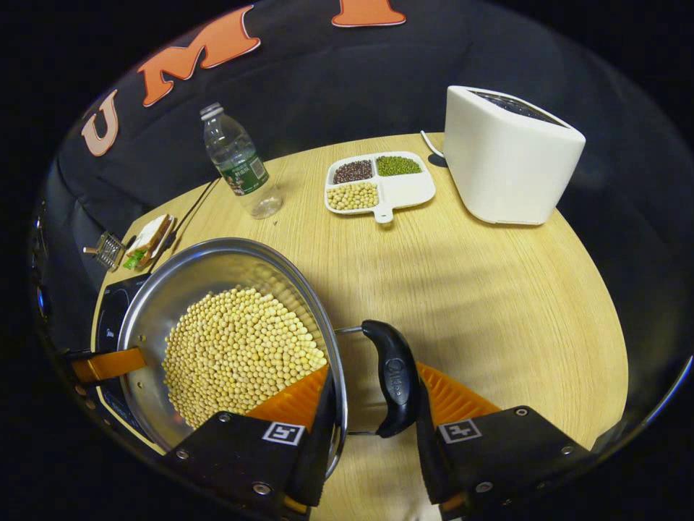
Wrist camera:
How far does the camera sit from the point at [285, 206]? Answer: 338 mm.
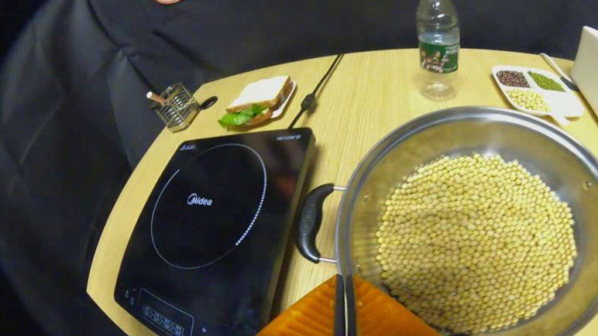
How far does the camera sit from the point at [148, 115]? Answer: 753 mm.
